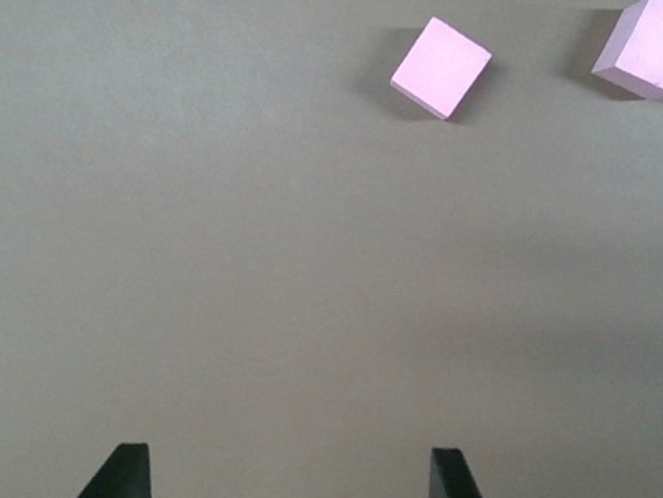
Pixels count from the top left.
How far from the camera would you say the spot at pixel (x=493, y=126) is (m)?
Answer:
I'd estimate 0.609 m.
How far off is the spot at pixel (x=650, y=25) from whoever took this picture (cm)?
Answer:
Somewhere near 53.1 cm.
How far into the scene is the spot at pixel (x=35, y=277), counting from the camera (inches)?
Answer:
Looks like 26.0 in.
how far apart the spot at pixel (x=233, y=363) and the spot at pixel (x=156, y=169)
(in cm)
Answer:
Estimated: 21.1 cm.
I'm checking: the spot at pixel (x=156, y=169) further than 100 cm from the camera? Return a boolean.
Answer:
false
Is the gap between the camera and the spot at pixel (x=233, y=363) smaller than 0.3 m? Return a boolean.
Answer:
false
